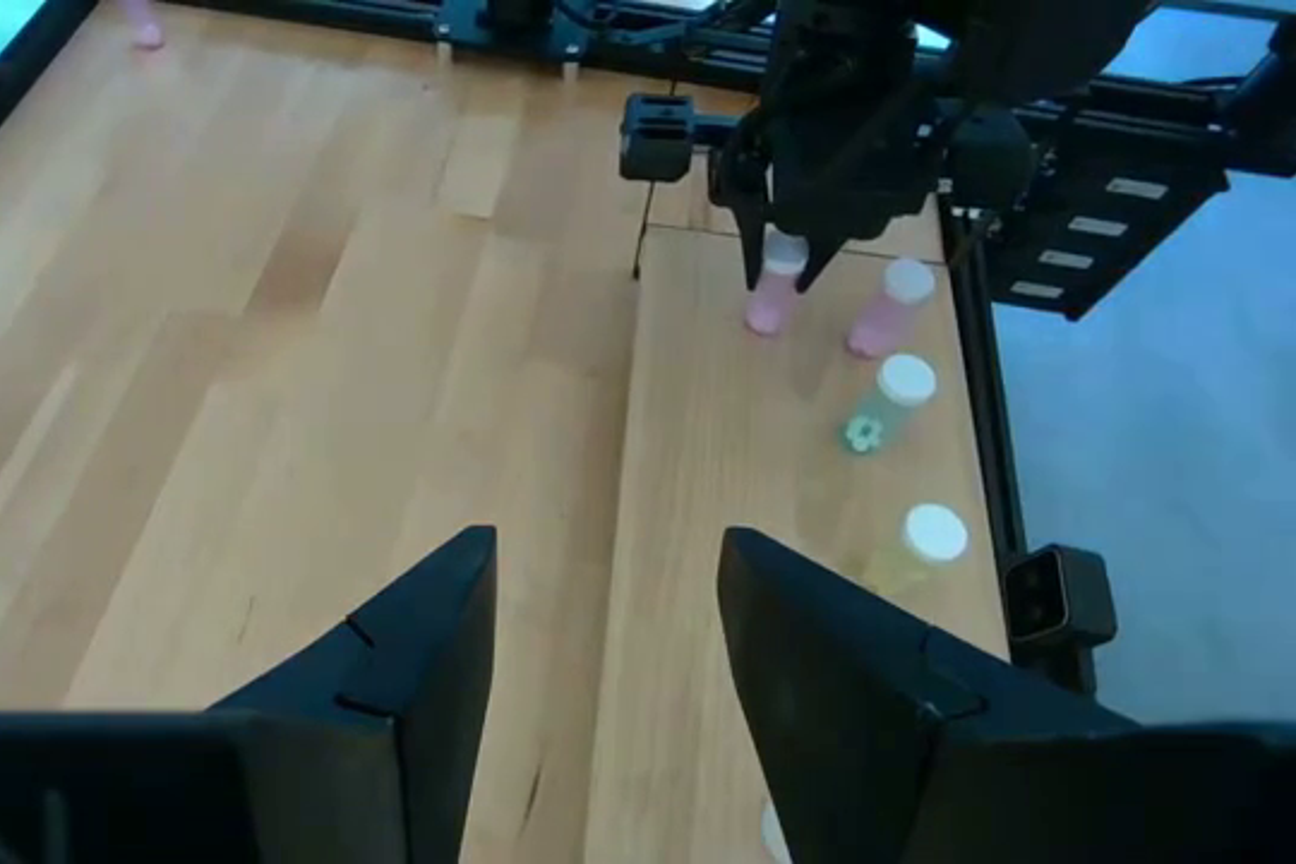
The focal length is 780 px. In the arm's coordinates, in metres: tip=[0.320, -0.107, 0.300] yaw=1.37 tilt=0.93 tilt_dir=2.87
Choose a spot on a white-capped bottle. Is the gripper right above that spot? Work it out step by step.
White-capped bottle: pixel (934, 536)
Going straight down, the gripper lands at: (501, 835)
Offset right in the picture ≈ 0.180 m
Offset up in the picture ≈ 0.104 m
Picture right, in the arm's axes = (cos(yaw), sin(yaw)) = (cos(1.37), sin(1.37)) = (0.199, 0.980)
Picture up, in the arm's axes = (-sin(yaw), cos(yaw)) = (-0.980, 0.199)
Move = offset right × picture right + offset up × picture up = 0.180 × (0.199, 0.980) + 0.104 × (-0.980, 0.199) = (-0.066, 0.197) m
New position = tip + move = (0.320, -0.107) + (-0.066, 0.197) = (0.254, 0.090) m
Length of the move = √((-0.066)² + 0.197²) = 0.208 m
Lined up (within 0.02 m)? 0.208 ≥ 0.02, so no
